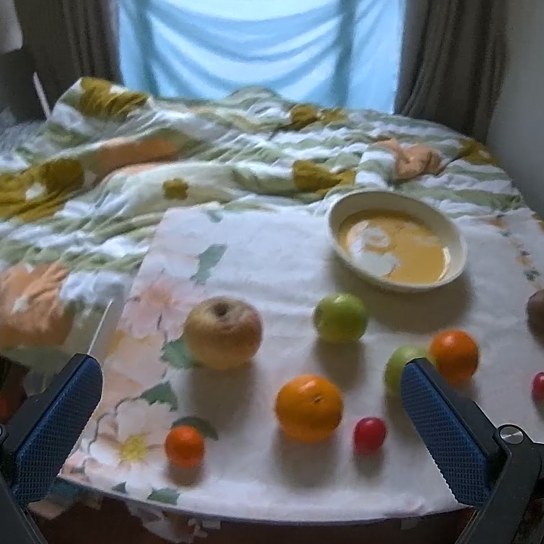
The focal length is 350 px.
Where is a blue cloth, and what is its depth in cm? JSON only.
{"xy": [319, 39], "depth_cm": 135.1}
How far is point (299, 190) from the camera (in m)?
0.869
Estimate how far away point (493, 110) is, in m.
1.184
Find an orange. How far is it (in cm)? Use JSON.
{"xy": [310, 403], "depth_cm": 25.8}
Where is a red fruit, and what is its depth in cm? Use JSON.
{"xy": [370, 430], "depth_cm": 25.8}
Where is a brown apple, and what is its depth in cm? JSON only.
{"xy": [221, 326], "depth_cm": 29.6}
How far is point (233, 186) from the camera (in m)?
0.871
